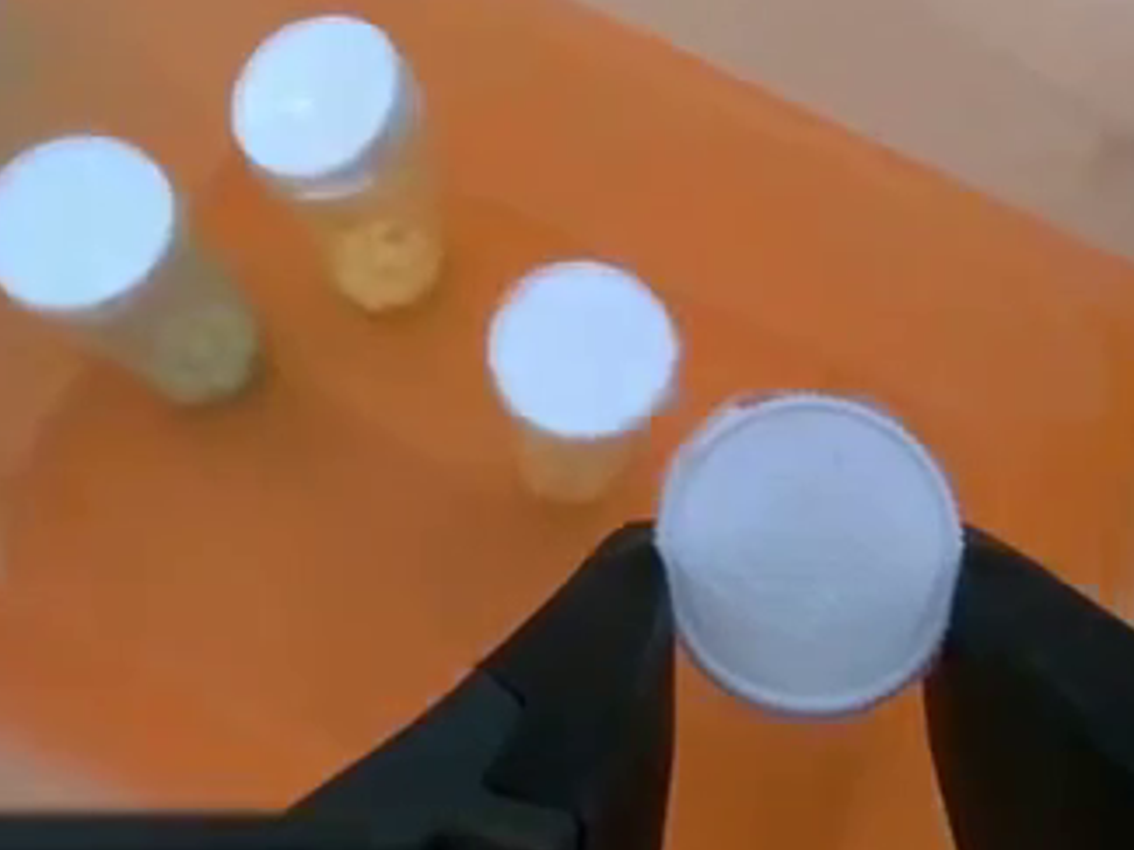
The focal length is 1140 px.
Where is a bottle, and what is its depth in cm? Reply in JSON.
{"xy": [323, 92], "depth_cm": 16.2}
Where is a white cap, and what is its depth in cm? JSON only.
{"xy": [813, 529], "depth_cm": 8.7}
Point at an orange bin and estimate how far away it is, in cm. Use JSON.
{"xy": [183, 589], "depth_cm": 20.3}
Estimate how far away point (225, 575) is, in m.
0.20
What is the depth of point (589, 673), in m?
0.07
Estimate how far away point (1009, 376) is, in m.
0.23
